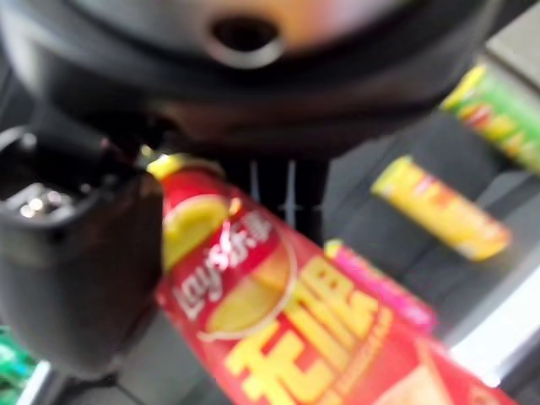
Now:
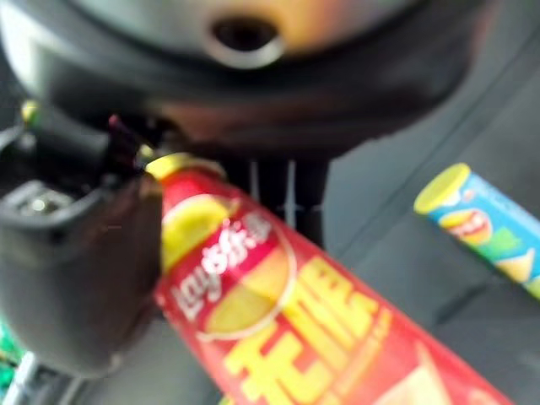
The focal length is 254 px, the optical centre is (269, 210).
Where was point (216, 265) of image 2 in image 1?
moved
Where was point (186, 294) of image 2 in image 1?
moved
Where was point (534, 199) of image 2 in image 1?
hidden
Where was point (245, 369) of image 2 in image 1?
moved
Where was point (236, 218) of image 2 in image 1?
moved
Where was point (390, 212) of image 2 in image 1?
hidden
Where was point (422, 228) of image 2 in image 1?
hidden
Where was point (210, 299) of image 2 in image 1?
moved
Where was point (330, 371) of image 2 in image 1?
moved
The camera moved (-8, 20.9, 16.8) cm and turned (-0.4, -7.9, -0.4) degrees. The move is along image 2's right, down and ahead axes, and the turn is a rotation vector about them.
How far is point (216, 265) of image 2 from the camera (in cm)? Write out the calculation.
Same point in image 1: it moved, so can't triangulate
Depth ~ 7.0 cm
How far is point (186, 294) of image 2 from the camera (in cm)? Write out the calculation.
Same point in image 1: it moved, so can't triangulate
Depth ~ 7.0 cm
